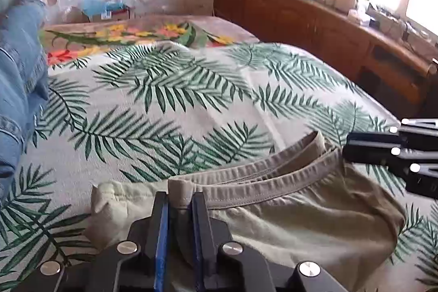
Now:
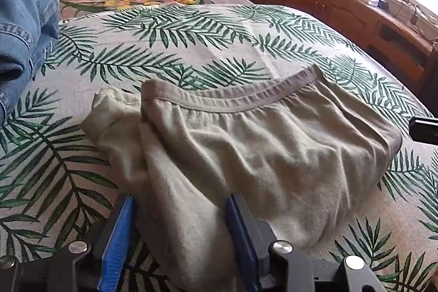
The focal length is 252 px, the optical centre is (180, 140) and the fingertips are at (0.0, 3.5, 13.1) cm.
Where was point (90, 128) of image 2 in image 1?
[94, 237]
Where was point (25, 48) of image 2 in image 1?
[13, 143]
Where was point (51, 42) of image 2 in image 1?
[41, 105]
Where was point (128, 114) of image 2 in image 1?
[132, 219]
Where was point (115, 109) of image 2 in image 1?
[119, 217]
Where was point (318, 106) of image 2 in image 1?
[335, 198]
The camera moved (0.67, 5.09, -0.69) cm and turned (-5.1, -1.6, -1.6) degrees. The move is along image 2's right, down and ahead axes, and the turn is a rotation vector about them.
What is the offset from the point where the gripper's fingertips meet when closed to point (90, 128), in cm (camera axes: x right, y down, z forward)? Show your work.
Same point in image 1: (94, 237)
Lens distortion: too large to triangulate
Depth ≈ 14.7 cm
Right of the camera ≈ -5.5 cm
Down from the camera ≈ -0.7 cm
Offset = (right, down, depth) - fingertips = (-5.5, -0.7, 14.7) - (0.0, 3.5, 13.1) = (-5.5, -4.2, 1.6) cm
Is that point where the fingertips would close? no
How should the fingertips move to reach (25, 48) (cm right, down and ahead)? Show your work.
Same point in image 1: (13, 143)
Lens distortion: too large to triangulate
Depth ≈ 14.3 cm
Right of the camera ≈ -10.8 cm
Down from the camera ≈ -6.4 cm
Offset = (right, down, depth) - fingertips = (-10.8, -6.4, 14.3) - (0.0, 3.5, 13.1) = (-10.8, -9.9, 1.2) cm
Is that point where the fingertips would close? no
